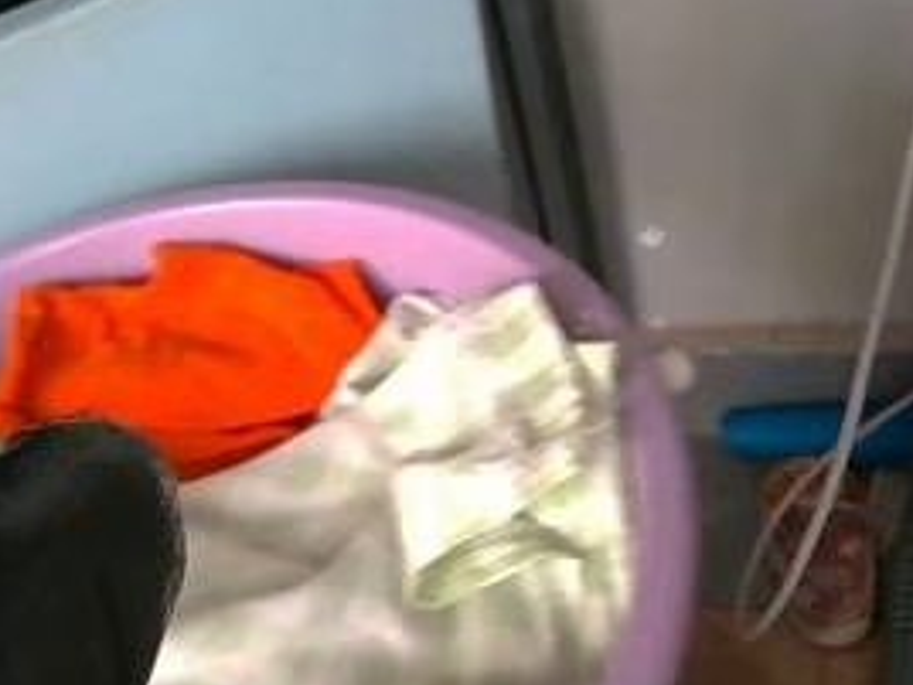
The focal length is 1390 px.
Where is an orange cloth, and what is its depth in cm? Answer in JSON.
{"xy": [219, 352], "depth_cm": 49.2}
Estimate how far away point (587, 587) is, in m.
0.39
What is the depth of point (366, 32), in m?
0.56
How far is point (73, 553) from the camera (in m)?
0.08
